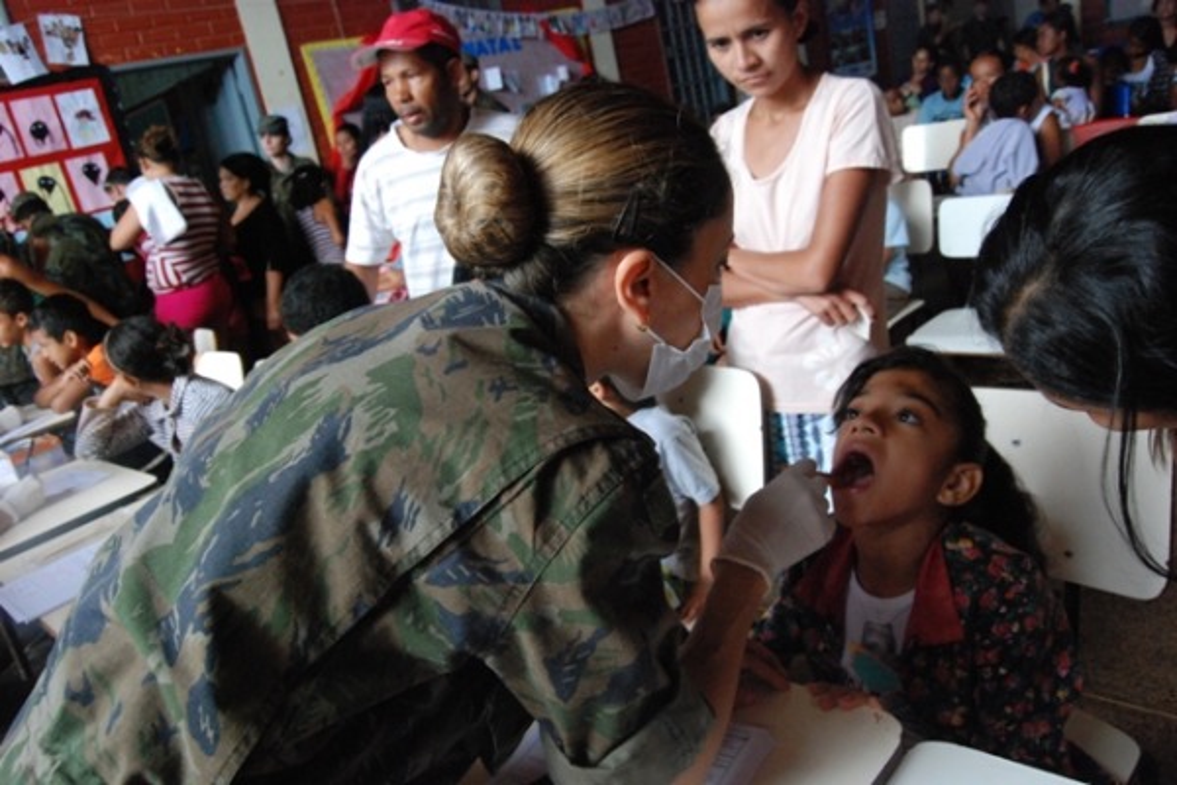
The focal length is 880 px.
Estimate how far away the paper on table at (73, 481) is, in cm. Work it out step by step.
Endpoints: (45, 494), (106, 473)
True span ≈ 19.9 cm
Span in the image = √((106 − 45)² + (494 − 473)²) = 65 px
Distance = focal length × true span / span in the image = 880 × 19.9 / 65 = 269.4 cm
